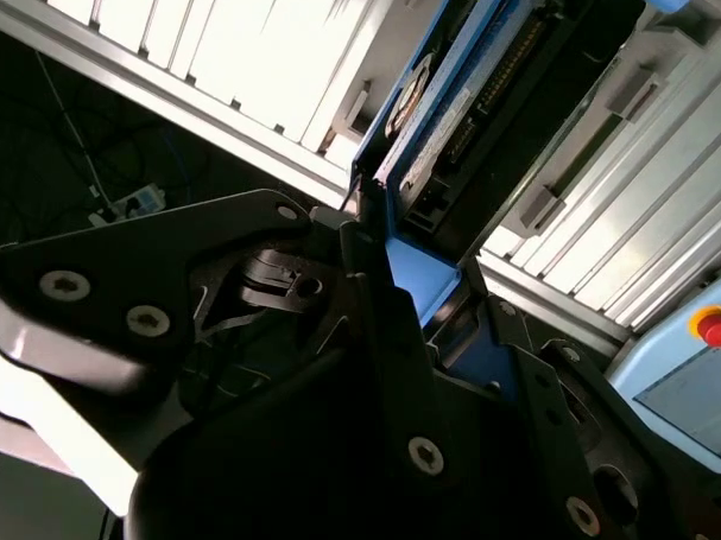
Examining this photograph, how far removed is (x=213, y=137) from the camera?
0.40 m

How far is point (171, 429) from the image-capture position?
0.07 meters

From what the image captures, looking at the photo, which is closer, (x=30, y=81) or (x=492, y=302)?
(x=492, y=302)

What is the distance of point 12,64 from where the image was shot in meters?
1.16

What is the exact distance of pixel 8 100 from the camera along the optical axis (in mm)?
1197

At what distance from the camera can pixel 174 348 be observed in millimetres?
68

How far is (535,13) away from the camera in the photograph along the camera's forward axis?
0.11 metres

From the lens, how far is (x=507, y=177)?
0.12 meters

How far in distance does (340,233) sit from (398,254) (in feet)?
0.06

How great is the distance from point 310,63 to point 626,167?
0.908ft

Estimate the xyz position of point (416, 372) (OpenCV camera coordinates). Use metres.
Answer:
(0.010, 0.017, 0.080)

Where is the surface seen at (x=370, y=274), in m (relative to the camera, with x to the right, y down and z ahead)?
(0.002, 0.001, 0.102)

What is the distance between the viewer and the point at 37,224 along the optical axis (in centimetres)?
134.6

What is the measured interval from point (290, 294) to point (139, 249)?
0.121 feet

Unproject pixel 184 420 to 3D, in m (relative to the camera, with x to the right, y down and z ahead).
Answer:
(-0.026, 0.022, 0.069)

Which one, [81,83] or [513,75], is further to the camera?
[81,83]

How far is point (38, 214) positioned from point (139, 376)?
155.8cm

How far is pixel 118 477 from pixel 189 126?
1.238ft

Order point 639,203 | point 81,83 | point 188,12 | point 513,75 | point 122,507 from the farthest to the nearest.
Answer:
point 81,83
point 639,203
point 188,12
point 513,75
point 122,507

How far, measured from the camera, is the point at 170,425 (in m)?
0.07

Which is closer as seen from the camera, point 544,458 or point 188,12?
point 544,458

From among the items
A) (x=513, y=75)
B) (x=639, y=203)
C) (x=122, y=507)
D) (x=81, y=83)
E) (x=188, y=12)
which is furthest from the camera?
(x=81, y=83)

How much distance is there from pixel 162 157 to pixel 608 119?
116.2cm
